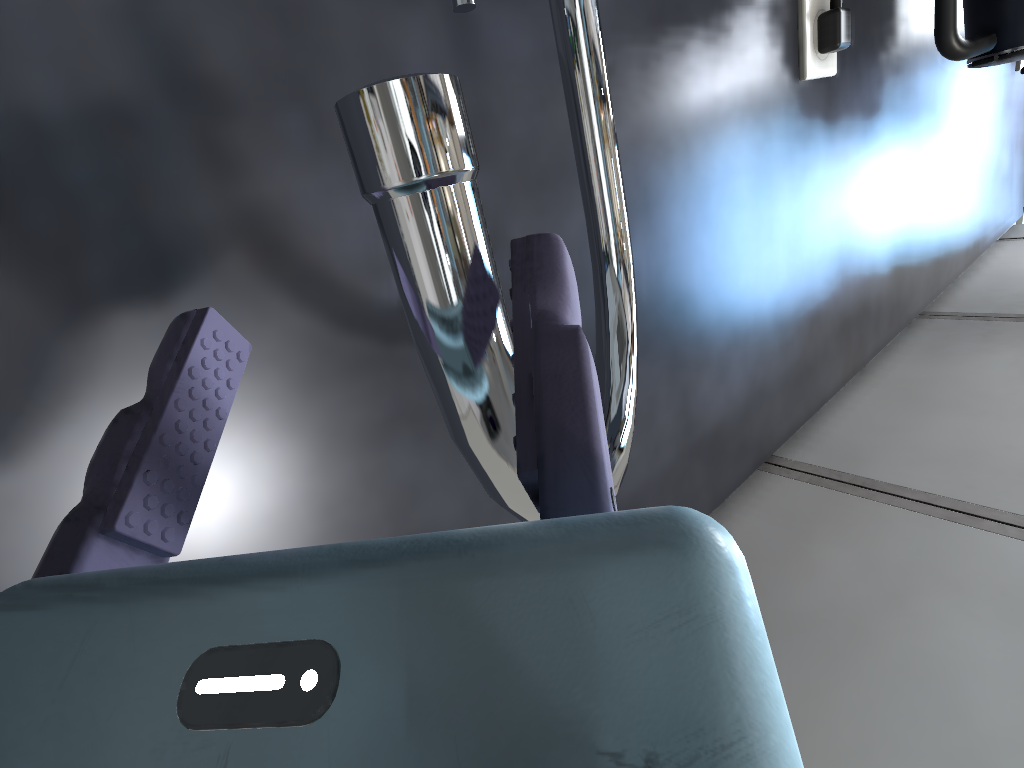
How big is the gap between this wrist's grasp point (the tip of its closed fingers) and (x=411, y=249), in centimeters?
2.4

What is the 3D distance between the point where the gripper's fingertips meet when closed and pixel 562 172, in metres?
0.304

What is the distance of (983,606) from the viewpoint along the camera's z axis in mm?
421

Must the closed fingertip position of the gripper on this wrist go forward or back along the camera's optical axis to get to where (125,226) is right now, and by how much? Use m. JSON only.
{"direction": "forward", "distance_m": 0.117}

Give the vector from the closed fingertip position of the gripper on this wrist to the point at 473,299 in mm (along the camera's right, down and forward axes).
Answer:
(-9, 8, -6)

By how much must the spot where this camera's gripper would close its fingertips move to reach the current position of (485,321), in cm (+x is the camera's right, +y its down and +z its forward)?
(-0.7, 1.2, -0.4)

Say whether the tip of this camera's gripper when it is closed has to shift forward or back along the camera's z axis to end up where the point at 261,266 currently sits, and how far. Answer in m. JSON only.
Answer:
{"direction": "forward", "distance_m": 0.153}

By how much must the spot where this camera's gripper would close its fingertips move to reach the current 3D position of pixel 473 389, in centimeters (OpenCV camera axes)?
(-0.9, 2.7, 0.1)

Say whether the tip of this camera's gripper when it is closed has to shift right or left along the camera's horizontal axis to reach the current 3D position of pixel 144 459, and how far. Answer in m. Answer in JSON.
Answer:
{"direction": "left", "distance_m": 0.072}

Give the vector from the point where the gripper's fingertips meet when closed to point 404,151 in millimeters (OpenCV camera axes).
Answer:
(-21, -17, -19)

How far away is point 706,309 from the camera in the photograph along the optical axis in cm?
53.4

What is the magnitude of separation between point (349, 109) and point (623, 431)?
0.589ft

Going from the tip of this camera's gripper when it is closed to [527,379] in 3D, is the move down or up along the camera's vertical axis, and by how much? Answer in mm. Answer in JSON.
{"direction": "down", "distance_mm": 25}

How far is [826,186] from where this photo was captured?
66.8cm

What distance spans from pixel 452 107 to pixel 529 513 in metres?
0.102

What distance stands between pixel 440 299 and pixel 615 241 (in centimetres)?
19.0

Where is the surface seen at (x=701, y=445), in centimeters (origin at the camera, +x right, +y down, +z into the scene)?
(20.5, 6.7, 56.5)

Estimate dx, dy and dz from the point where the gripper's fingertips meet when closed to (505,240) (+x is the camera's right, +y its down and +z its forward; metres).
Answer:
(-0.005, -0.074, 0.248)

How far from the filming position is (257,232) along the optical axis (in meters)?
0.266

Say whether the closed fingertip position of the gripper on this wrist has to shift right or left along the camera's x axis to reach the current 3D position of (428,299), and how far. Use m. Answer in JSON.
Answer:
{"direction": "left", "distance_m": 0.018}
